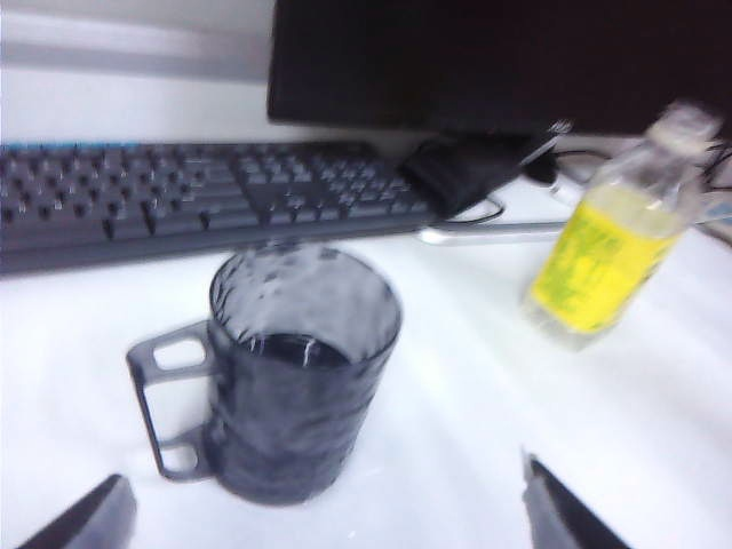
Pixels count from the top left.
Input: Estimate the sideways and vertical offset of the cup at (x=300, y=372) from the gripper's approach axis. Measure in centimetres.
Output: 1.7 left / 3.6 down
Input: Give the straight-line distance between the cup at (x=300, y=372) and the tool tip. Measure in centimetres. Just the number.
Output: 8.4
